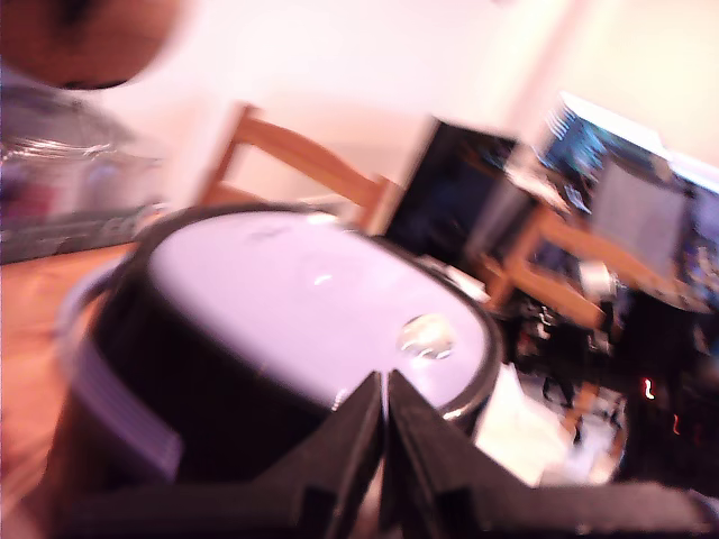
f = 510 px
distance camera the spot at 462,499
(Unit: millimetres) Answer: 59 mm.
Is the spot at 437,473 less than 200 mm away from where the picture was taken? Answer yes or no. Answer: Yes.
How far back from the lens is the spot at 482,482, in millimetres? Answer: 79 mm.
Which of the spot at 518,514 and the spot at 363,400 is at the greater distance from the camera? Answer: The spot at 363,400.
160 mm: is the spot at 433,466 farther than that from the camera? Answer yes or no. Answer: No.
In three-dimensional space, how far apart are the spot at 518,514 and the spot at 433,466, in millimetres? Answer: 32 mm.
